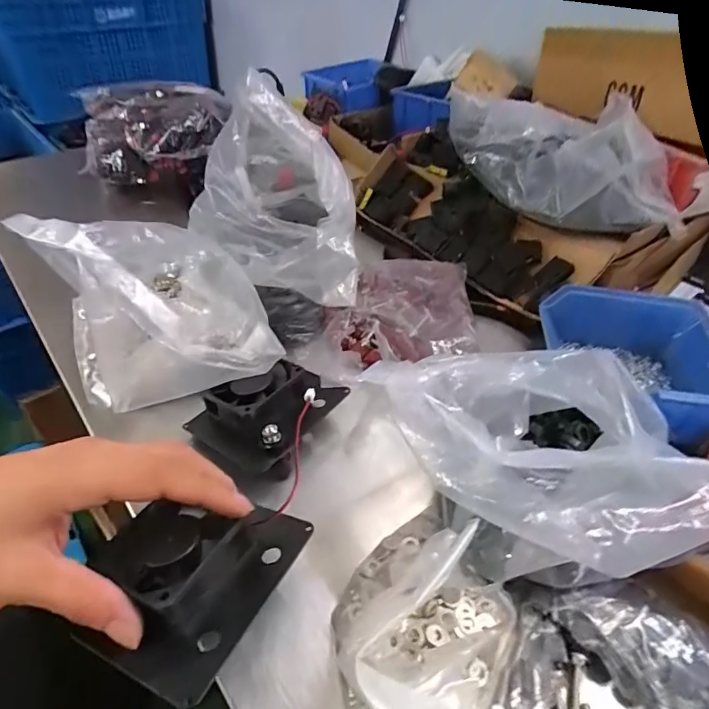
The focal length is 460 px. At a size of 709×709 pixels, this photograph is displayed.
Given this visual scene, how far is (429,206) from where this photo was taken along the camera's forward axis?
562 millimetres

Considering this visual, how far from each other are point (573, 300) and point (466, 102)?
244 millimetres

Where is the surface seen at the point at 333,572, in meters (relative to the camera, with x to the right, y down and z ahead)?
(-0.013, 0.139, 0.297)

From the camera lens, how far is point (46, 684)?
474mm

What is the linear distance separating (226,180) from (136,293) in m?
0.13

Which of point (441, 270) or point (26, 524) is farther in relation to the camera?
point (441, 270)

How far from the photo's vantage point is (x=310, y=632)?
10.81 inches

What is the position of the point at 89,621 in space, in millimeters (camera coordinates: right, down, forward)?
(-120, 121, 210)

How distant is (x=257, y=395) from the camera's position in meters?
0.33

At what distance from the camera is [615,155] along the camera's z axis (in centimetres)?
42.0

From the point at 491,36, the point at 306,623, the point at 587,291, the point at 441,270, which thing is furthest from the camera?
the point at 491,36

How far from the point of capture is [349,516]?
0.32 m

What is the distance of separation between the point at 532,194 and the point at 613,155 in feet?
0.28

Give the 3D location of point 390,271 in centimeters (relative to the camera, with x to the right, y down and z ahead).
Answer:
(3.6, -8.3, 46.6)

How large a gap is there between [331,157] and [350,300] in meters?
0.10

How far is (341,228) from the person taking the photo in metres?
0.35

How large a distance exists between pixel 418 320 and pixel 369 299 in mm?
53

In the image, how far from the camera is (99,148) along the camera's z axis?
2.209 ft

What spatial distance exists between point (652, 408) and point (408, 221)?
13.96 inches

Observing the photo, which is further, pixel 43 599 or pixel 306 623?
pixel 306 623

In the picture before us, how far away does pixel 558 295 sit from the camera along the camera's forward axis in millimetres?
432

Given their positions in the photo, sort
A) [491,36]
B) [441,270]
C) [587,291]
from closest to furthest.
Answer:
[587,291] < [441,270] < [491,36]

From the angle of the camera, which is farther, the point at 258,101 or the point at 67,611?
the point at 258,101
